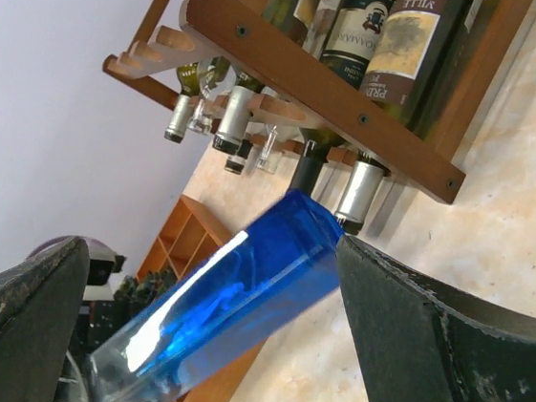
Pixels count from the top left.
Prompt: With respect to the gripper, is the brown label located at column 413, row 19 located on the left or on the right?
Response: Right

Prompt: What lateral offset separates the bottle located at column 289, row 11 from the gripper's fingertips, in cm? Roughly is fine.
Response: 7 cm right

